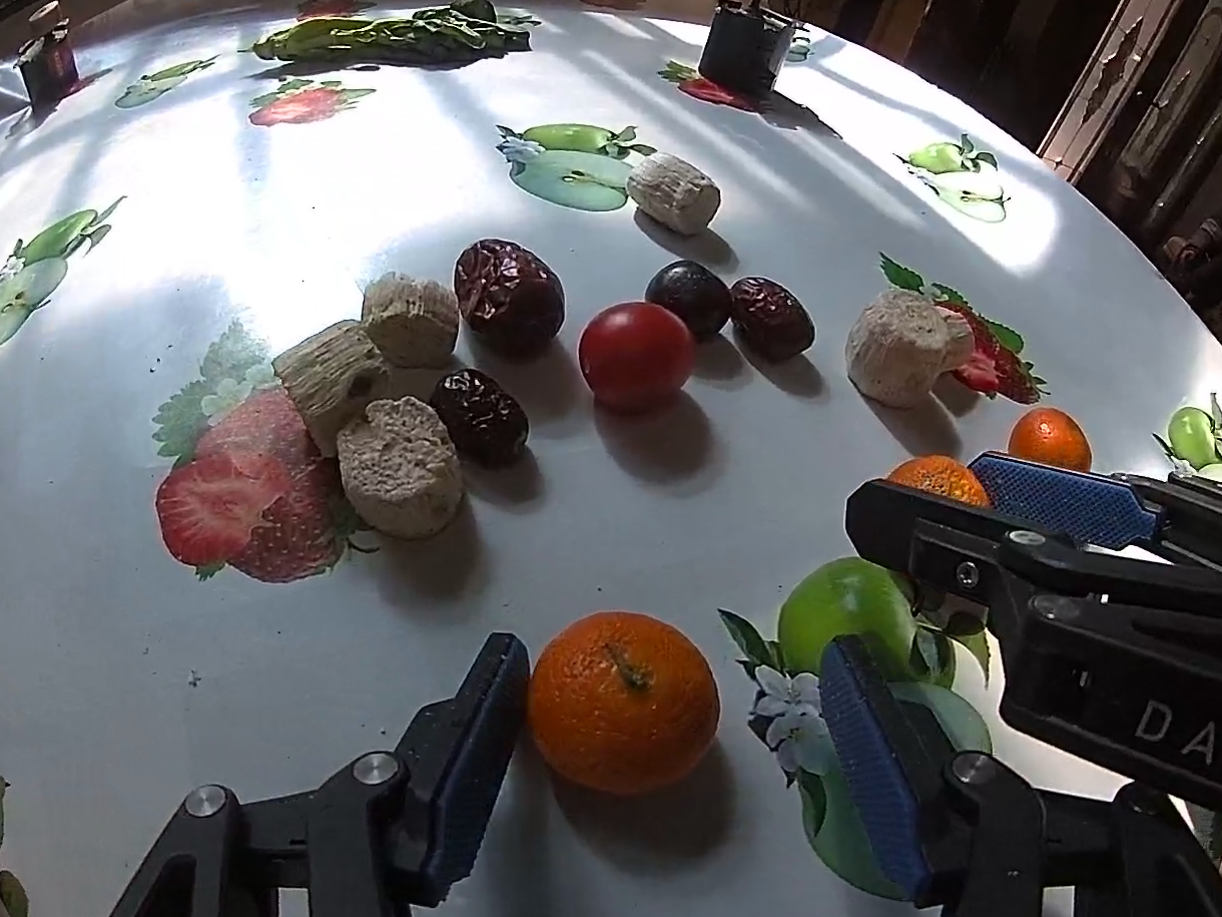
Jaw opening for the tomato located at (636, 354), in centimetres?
3.0

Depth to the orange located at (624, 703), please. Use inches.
3.8

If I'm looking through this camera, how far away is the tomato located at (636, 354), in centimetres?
15.4

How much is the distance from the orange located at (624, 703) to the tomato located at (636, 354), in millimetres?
90

